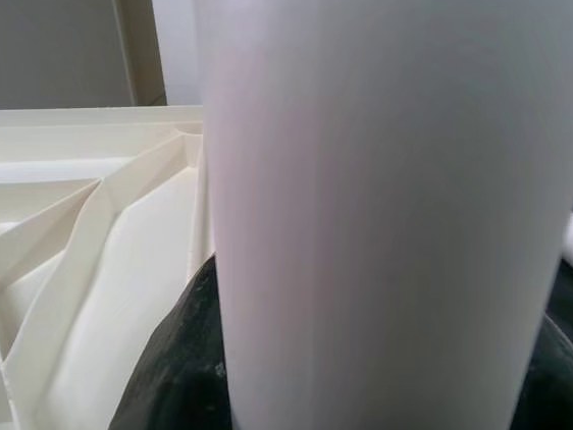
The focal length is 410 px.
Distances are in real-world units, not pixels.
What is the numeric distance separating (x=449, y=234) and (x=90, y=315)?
0.22 m

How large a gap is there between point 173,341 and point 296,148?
0.04 meters

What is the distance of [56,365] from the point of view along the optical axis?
7.85 inches

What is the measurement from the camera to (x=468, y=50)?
0.04 m

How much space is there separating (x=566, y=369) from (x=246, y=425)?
4.9 cm

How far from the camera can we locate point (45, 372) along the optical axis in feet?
0.64

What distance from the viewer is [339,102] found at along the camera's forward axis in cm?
4.9

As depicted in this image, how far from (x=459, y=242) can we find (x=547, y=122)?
0.059ft

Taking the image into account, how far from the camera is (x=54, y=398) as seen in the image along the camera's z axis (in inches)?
7.26

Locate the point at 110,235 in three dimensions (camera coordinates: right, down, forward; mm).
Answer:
(-120, 14, 285)

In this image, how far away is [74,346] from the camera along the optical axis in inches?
8.30

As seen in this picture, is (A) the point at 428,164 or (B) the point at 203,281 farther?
(B) the point at 203,281

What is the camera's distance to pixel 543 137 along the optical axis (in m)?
0.05

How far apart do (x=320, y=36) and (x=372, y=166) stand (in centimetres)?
1.7

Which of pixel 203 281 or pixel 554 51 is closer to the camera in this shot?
pixel 554 51

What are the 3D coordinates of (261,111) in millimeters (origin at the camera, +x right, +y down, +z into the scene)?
(-3, -13, 53)

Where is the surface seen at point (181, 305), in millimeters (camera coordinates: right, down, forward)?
(-18, 15, 70)

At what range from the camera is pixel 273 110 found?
52 millimetres

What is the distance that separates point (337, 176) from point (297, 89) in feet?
0.04

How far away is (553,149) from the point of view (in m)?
0.05
